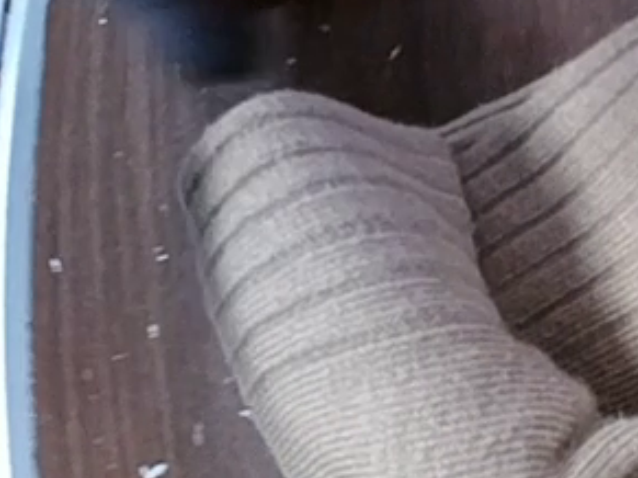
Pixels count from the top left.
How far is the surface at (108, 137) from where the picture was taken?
Maybe 18.0 cm.
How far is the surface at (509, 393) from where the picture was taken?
Maybe 7.5 cm.
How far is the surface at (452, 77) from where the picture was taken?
Maybe 12.1 cm.
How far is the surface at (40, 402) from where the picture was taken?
Maybe 18.8 cm.
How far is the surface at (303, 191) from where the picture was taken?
Maybe 8.8 cm.
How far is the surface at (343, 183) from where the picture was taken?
Maybe 8.9 cm.
